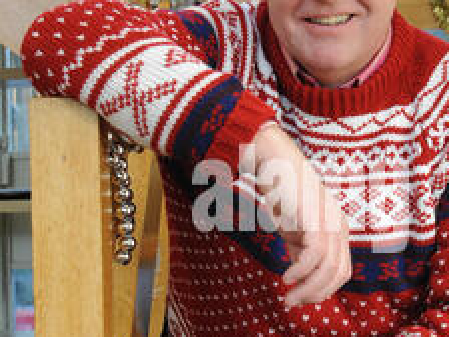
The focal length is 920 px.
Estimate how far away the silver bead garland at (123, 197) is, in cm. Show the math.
Edges: (119, 137), (126, 265)
True size ≈ 12.9 cm
Size in pixels = sqrt((126 - 119)^2 + (265 - 137)^2) = 128 px
Depth = focal length * true size / size in pixels = 920 * 12.9 / 128 = 92.7 cm
